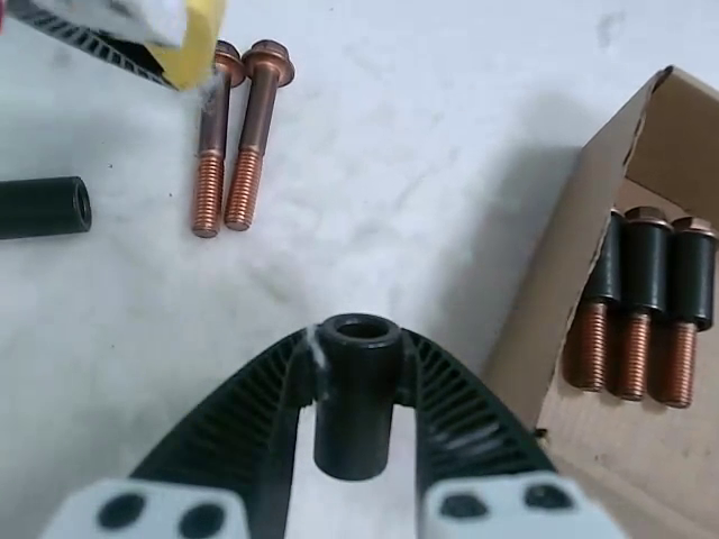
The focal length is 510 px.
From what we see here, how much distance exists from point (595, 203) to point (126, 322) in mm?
162

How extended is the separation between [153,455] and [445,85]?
200 mm

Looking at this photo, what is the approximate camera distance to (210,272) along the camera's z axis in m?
0.176

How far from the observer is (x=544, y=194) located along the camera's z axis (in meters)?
0.223

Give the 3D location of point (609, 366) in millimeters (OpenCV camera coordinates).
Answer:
(91, 37, 192)

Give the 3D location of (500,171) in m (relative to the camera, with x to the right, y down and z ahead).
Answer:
(0.057, -0.043, 0.222)

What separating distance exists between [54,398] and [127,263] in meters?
0.047

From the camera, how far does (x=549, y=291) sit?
0.561 feet

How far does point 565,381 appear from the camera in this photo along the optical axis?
190 millimetres

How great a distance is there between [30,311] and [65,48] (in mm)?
105

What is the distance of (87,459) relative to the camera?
14.7 centimetres

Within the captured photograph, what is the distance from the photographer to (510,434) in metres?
0.093

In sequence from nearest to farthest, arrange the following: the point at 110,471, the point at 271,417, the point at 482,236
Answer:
the point at 271,417, the point at 110,471, the point at 482,236

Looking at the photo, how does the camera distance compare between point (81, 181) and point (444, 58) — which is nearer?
point (81, 181)

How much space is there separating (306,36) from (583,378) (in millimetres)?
182

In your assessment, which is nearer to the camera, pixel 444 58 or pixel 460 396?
pixel 460 396

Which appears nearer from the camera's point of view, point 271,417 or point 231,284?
point 271,417

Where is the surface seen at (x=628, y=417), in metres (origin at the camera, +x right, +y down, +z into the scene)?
(0.097, 0.055, 0.191)

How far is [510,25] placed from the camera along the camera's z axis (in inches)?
10.16

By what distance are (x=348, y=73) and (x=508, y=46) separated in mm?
87

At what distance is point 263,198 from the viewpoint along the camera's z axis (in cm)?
19.1

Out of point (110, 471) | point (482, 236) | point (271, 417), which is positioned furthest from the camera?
point (482, 236)

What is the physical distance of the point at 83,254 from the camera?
0.168 meters
